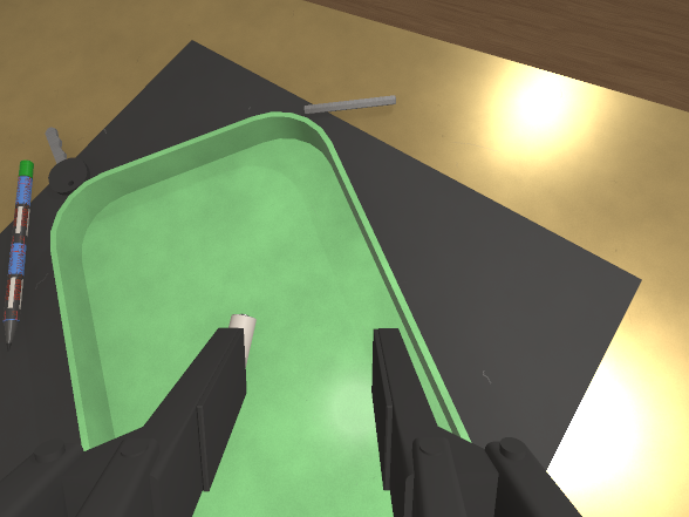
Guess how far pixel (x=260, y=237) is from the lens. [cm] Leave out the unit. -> 28.0
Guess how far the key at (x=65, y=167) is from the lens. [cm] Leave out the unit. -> 31.0
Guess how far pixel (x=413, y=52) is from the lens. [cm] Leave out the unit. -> 32.7
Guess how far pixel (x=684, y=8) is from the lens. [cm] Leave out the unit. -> 134.9
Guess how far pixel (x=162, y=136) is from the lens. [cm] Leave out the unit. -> 31.7
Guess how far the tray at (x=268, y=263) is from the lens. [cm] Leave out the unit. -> 27.3
